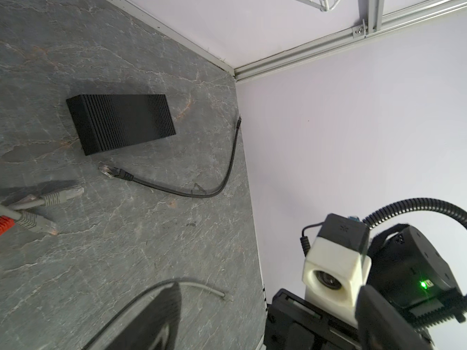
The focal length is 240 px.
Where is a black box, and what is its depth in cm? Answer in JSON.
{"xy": [121, 124], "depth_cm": 32.1}
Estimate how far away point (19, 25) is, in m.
0.255
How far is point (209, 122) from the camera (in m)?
0.559
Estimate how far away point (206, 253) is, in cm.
48.8
